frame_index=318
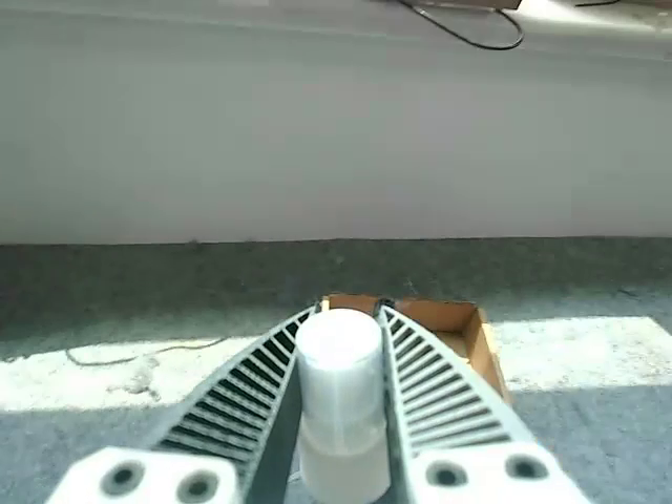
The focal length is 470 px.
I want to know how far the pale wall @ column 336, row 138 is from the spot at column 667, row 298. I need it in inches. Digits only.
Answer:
16.8
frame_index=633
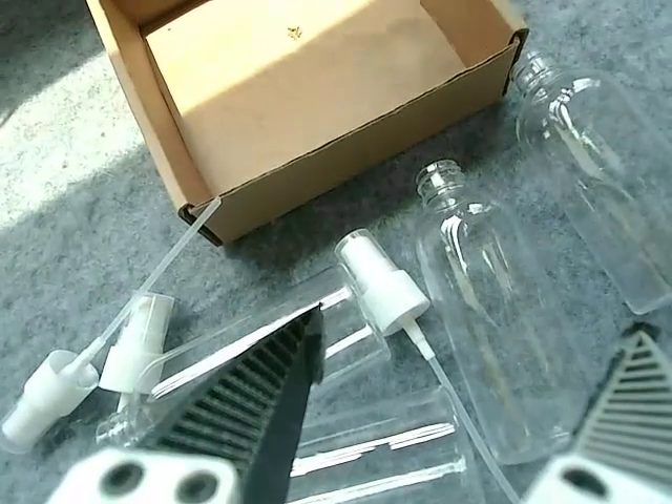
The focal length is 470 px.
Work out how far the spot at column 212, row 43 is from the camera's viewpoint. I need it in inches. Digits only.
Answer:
10.1
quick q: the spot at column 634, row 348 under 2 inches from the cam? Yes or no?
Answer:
no
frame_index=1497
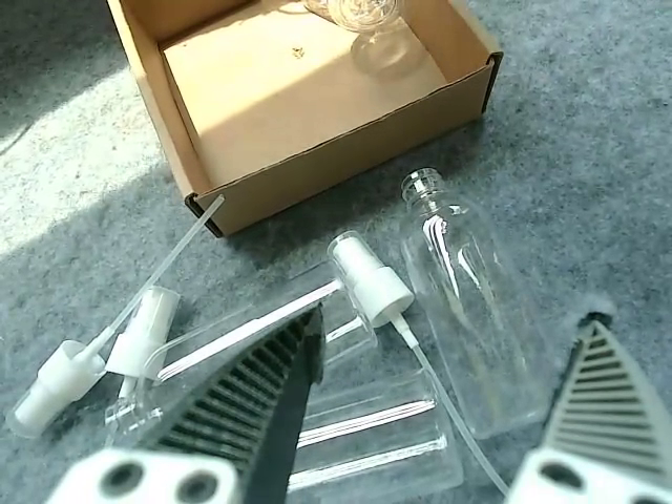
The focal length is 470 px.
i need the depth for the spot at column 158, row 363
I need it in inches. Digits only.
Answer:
8.3
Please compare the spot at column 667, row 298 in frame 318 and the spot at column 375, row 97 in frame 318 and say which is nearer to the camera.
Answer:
spot at column 375, row 97 in frame 318
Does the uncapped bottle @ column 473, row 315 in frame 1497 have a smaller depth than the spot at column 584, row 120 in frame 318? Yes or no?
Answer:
yes
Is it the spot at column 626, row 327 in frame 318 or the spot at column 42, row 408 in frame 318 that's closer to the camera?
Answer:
spot at column 42, row 408 in frame 318
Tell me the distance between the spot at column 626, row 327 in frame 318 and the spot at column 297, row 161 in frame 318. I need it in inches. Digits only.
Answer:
15.4
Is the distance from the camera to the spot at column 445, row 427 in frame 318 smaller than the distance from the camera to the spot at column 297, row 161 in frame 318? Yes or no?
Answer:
yes
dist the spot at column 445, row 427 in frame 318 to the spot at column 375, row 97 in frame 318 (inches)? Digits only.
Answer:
15.5
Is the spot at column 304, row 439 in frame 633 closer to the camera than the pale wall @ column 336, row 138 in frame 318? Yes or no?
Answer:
yes
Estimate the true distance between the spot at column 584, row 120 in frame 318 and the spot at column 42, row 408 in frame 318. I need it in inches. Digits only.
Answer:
22.2
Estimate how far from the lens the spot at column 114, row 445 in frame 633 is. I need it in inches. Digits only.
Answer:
7.8
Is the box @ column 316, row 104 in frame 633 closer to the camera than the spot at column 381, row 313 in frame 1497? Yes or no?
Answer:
no
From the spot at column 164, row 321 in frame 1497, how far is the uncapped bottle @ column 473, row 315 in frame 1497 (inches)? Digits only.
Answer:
5.4
